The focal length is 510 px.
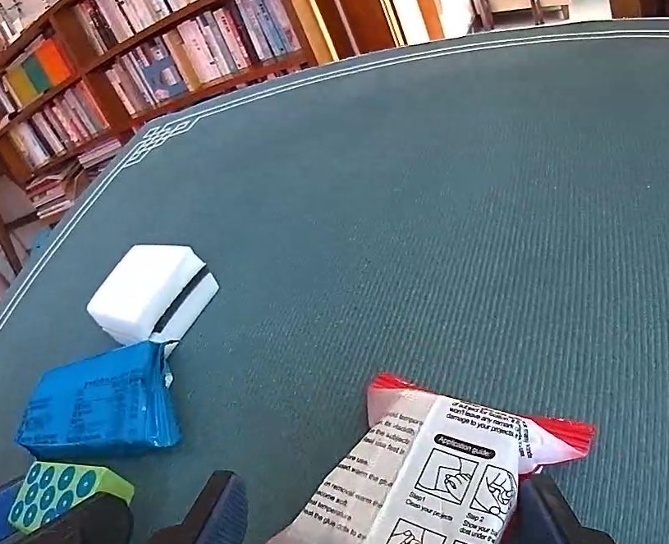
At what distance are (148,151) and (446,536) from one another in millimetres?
455

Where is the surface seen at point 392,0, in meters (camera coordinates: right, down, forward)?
(0.149, -0.791, 1.303)

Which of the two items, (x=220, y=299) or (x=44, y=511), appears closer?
(x=44, y=511)

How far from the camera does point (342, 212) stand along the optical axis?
24.4 cm

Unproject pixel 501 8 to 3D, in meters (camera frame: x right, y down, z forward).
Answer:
(1.024, -1.758, 2.851)

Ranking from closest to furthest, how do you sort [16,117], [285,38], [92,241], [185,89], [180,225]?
[180,225] < [92,241] < [285,38] < [185,89] < [16,117]

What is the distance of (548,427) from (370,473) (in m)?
0.048

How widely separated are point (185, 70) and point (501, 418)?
5.115 ft

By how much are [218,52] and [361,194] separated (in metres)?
1.316

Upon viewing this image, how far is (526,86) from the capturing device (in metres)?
0.274

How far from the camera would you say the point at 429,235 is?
0.206m

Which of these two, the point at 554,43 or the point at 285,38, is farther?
the point at 285,38

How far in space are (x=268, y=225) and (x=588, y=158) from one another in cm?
16.1

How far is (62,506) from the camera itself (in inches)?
5.41

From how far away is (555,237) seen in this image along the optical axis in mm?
179

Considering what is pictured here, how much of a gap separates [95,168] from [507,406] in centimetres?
199.8

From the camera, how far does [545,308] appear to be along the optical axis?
0.157 m

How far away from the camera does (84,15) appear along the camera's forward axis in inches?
54.54

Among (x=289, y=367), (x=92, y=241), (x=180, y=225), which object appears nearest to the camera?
(x=289, y=367)

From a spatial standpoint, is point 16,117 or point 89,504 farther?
point 16,117

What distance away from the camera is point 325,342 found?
18.6cm

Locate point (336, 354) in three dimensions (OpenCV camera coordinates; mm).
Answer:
(1, 29, 180)

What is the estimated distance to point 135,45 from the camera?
141.9cm
